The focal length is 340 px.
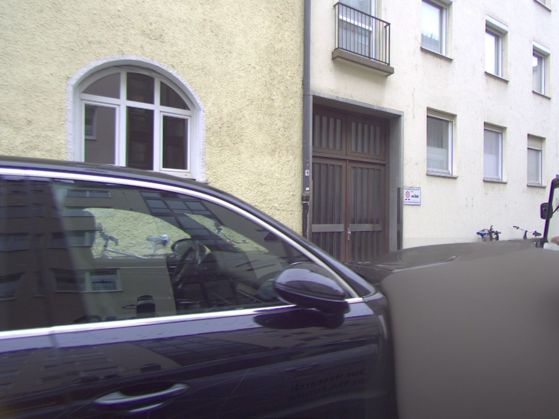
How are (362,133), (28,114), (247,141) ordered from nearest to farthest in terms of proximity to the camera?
1. (28,114)
2. (247,141)
3. (362,133)

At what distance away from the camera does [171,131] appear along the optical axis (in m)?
11.0

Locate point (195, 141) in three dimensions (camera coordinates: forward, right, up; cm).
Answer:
(548, -132, 104)

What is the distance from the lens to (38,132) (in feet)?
14.2

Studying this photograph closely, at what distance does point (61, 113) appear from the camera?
444cm

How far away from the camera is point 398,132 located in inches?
300

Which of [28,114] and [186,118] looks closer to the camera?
[28,114]

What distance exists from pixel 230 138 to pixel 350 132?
9.85ft

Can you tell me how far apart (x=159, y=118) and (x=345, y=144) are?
12.7ft

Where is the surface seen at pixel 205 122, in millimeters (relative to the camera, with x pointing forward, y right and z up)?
(5414, -1157, 1314)

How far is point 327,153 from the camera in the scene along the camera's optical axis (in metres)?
7.04

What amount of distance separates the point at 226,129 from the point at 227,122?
0.13 meters

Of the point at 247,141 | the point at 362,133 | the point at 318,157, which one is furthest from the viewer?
the point at 362,133

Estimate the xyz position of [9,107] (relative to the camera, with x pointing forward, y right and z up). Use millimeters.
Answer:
(4181, -3224, 1179)

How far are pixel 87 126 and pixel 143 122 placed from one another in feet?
4.93

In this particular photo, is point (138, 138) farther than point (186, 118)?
Yes

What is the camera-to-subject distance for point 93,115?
966 cm

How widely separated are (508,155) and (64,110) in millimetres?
11024

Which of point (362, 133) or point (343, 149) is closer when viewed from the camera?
point (343, 149)

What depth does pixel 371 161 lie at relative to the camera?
307 inches

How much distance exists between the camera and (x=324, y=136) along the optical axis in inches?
277

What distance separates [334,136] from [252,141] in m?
2.16

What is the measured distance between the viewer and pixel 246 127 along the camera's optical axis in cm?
576
